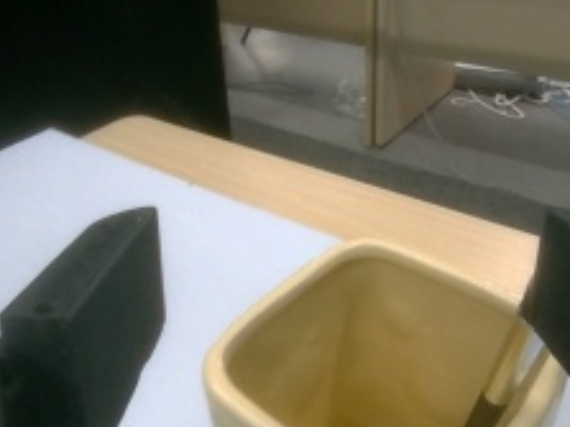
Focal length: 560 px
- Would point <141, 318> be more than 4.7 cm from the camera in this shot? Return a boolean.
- true
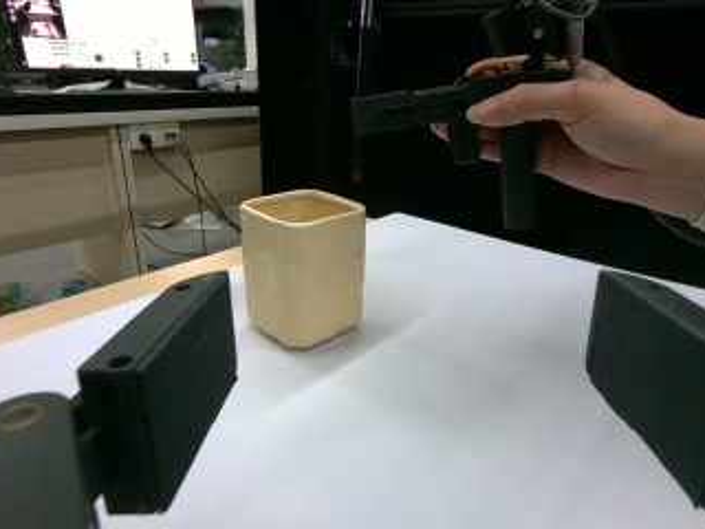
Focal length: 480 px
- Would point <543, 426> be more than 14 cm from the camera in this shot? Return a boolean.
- true
